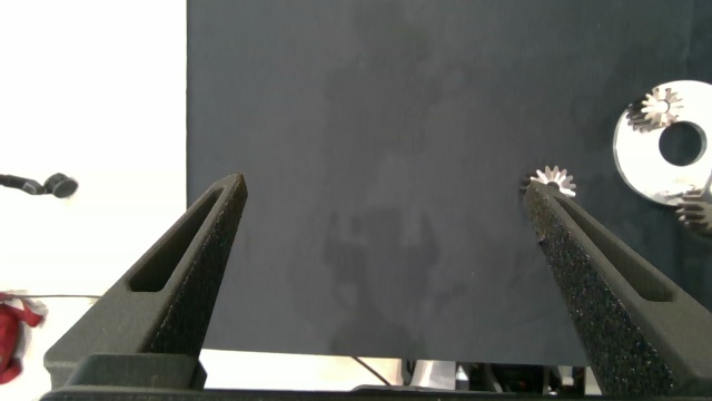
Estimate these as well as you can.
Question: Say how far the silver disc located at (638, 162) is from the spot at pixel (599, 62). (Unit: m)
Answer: 0.123 m.

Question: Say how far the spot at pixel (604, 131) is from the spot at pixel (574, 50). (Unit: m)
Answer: 0.101 m.

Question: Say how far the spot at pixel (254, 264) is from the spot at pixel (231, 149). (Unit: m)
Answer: 0.146 m.

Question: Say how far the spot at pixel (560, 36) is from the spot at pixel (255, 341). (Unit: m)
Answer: 0.522 m.

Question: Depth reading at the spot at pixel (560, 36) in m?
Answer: 0.419 m.

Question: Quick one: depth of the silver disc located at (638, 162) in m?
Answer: 0.407 m.

